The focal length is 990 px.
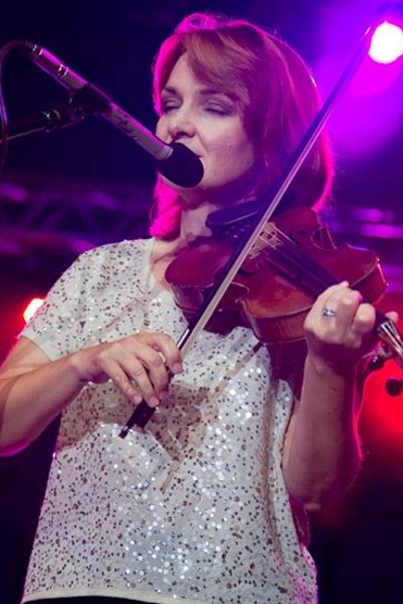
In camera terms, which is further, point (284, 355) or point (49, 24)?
point (49, 24)

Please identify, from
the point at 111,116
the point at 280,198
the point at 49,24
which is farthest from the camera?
the point at 49,24

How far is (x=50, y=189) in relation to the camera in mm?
6155

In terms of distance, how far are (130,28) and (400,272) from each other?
6.99ft

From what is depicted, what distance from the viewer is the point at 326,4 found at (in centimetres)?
510

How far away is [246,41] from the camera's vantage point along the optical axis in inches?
94.1

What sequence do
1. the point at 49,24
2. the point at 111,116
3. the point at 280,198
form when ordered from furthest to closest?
the point at 49,24 > the point at 280,198 > the point at 111,116

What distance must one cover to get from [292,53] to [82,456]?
1.15 meters

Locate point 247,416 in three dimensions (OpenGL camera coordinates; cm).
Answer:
(9, -23, -198)

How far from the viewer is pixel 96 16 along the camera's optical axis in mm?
5456

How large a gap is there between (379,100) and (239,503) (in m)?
3.79

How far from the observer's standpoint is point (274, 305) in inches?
78.5

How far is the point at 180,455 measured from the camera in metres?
1.92

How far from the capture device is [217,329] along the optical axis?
2119mm

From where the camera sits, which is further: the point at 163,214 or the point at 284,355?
the point at 163,214

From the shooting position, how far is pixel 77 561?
1.85 m

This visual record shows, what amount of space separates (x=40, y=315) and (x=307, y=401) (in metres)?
0.66

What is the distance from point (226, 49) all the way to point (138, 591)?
4.19ft

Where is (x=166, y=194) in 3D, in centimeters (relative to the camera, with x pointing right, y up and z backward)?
(-9, 28, -257)

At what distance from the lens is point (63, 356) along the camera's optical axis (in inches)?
79.4

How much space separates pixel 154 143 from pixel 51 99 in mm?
4186

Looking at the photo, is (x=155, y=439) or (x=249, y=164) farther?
(x=249, y=164)

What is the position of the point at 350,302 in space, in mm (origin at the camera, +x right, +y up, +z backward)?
(260, -1, -1726)
